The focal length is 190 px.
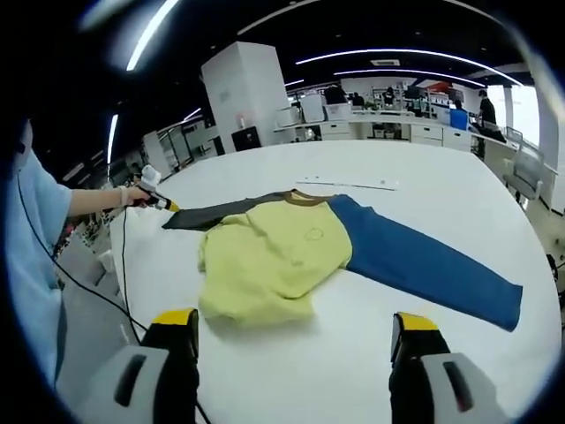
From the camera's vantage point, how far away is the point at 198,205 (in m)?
0.61

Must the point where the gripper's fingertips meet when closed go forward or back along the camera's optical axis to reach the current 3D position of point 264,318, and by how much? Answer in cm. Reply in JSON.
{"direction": "forward", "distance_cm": 5.6}

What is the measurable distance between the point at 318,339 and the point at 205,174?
1.11m

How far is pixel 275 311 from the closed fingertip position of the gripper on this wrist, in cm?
7.4

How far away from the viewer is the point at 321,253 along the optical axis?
11.19 inches

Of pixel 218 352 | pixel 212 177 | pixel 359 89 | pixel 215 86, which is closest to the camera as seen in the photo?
pixel 218 352

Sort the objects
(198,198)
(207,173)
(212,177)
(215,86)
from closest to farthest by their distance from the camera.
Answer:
(198,198), (212,177), (207,173), (215,86)

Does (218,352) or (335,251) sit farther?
(335,251)

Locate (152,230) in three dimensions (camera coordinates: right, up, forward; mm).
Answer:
(-511, -21, 539)

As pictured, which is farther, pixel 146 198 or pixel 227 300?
pixel 146 198

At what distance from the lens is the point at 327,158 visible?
718 millimetres

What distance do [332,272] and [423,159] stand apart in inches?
24.80

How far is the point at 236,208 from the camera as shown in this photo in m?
0.50

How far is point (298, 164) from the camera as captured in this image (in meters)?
0.72

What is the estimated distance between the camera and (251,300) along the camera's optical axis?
0.622 ft

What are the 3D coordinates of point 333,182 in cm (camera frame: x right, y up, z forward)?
(11.6, 12.1, 50.8)

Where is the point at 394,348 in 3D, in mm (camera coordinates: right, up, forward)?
(55, -67, 74)

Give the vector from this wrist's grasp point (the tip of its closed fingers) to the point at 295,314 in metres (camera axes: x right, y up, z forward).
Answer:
(-0.008, -0.042, 0.057)

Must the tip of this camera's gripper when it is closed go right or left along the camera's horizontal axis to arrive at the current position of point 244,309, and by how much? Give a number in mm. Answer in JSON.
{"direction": "left", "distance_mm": 63}

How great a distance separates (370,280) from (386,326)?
0.07m

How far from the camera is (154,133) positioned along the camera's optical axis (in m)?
4.20

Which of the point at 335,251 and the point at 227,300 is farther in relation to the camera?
the point at 335,251

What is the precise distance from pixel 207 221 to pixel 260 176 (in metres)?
0.31

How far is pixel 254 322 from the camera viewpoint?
0.600 ft

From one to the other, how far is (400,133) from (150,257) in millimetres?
4931

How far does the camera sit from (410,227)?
0.29 metres

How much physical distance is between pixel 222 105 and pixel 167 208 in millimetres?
2845
